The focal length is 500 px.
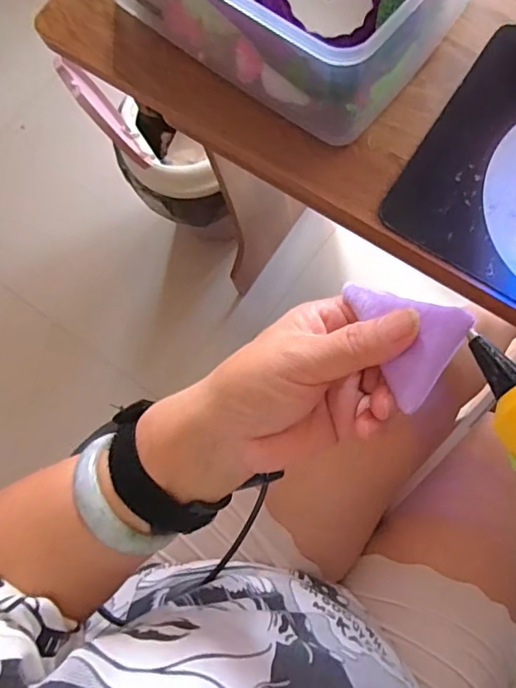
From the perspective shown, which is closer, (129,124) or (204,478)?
(204,478)

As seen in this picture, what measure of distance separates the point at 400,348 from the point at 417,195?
0.19 m

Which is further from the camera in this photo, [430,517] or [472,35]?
[430,517]

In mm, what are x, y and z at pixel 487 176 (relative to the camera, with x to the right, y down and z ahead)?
(175, -127, 354)

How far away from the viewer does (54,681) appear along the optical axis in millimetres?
229

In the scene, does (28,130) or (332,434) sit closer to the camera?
(332,434)

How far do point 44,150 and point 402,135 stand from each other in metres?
1.17

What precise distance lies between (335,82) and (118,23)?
0.21 meters

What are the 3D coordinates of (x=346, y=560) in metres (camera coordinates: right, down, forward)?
(0.093, 0.215, 0.494)

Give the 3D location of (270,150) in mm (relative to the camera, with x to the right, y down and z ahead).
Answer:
(14, -150, 386)

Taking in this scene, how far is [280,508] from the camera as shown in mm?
439

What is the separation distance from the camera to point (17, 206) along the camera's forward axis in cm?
135.5

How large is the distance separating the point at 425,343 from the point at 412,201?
19.0 cm

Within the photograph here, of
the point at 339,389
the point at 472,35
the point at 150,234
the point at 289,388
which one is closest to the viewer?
the point at 289,388

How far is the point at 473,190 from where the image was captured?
35.4cm

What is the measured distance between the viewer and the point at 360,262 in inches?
44.40

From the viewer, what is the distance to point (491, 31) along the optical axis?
380 millimetres

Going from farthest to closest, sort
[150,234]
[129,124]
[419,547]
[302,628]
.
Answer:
[150,234], [129,124], [419,547], [302,628]

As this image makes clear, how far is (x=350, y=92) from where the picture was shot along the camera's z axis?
0.32 meters

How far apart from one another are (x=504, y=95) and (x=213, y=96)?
0.23 m

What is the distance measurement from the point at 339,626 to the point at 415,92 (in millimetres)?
410

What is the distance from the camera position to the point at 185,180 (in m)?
0.84

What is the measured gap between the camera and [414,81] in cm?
38.0
